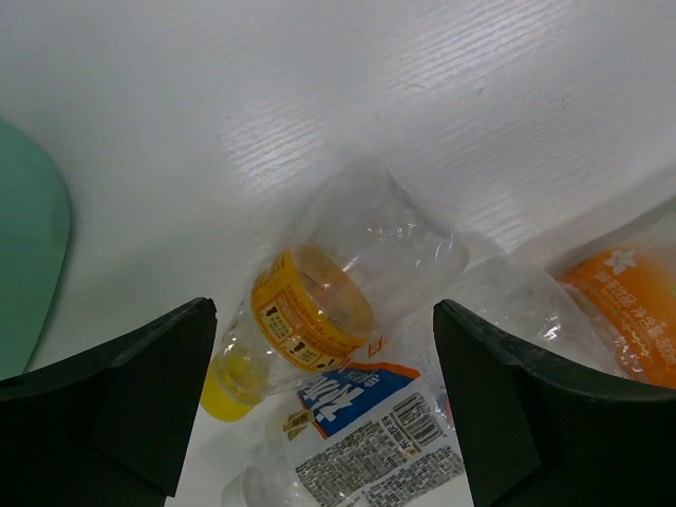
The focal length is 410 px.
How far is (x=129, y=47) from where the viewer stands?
0.195 m

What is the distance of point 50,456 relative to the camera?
2.58 inches

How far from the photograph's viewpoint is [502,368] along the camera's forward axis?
0.089 m

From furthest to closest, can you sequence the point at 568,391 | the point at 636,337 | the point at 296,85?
the point at 296,85
the point at 636,337
the point at 568,391

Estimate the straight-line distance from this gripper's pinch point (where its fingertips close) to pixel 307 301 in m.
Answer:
0.021

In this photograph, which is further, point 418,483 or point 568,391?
point 418,483

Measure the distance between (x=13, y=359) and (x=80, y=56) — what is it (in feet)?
0.494

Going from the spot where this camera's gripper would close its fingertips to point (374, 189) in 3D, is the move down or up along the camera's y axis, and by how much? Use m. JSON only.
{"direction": "up", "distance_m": 0.050}

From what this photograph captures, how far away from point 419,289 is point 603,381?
118 millimetres

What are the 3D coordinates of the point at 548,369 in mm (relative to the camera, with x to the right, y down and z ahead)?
(41, 22, 82)

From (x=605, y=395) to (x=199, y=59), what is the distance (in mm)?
208

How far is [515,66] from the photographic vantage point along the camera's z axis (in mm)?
194

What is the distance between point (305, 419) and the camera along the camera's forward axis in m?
0.191

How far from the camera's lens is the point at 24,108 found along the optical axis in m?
0.203

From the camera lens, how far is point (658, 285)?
6.44 inches

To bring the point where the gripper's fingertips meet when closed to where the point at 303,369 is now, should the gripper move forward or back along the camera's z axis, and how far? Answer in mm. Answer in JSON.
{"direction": "forward", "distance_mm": 31}

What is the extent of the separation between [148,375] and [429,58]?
0.179 meters

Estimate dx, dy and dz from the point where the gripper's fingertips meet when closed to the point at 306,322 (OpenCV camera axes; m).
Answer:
(-0.008, 0.010, 0.020)

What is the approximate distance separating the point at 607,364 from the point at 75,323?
0.266 metres

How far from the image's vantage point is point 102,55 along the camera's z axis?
0.196 meters

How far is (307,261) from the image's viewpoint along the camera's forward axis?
0.177m

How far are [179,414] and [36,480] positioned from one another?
5.2cm

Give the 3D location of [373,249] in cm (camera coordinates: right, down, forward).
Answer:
(1.4, -0.4, 18.1)

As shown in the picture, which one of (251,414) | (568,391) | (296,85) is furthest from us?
(251,414)

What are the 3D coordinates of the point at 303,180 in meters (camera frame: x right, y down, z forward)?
(-0.019, -0.040, 0.209)

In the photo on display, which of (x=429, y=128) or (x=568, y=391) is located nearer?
(x=568, y=391)

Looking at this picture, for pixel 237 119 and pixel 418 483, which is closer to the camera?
pixel 418 483
